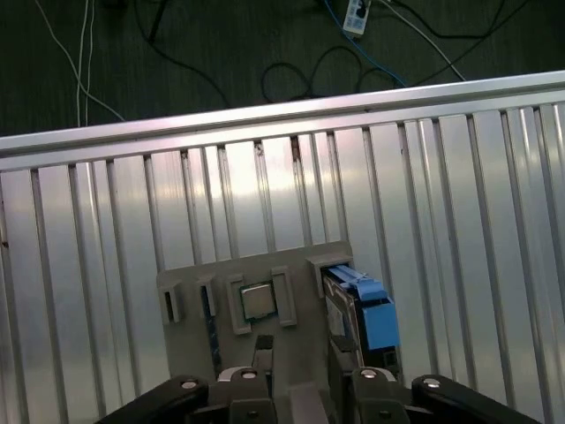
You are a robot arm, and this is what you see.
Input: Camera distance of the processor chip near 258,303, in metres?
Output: approx. 0.358 m
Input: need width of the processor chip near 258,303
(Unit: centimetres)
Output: approx. 3.2 cm
